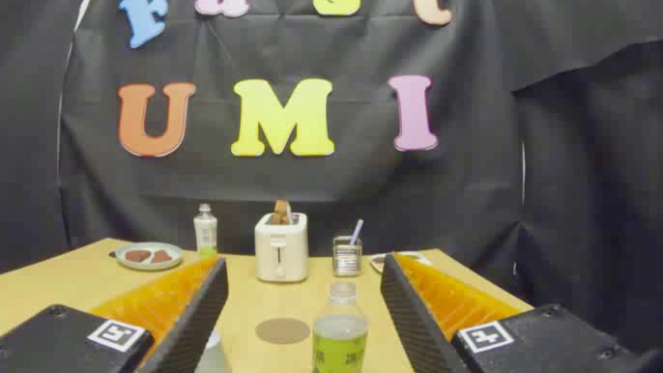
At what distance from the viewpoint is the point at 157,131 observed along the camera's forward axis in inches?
38.52

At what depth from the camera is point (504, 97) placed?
1.01 meters

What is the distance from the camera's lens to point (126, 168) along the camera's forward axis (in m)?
0.97

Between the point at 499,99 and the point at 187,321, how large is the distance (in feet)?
4.02

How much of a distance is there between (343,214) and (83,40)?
4.465 ft

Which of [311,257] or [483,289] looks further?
[311,257]

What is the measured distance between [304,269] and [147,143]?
2.451 ft

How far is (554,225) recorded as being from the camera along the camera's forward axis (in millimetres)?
874

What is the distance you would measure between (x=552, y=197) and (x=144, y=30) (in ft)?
5.65

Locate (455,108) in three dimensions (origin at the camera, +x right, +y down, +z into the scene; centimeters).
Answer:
(46.1, -30.8, 104.4)

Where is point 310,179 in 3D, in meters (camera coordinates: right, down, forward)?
(-0.068, -0.027, 1.033)

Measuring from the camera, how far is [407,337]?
0.11 m

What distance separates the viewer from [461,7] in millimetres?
1002

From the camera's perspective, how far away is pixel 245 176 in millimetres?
1017

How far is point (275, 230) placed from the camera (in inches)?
28.76

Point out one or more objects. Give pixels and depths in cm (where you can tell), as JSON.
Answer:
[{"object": "glass", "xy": [346, 254]}, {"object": "white toaster", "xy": [281, 246], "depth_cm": 73.3}, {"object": "translucent cup", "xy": [212, 360]}, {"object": "round brown coaster", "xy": [281, 329], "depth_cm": 52.3}, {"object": "plate", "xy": [148, 254], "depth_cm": 78.3}]
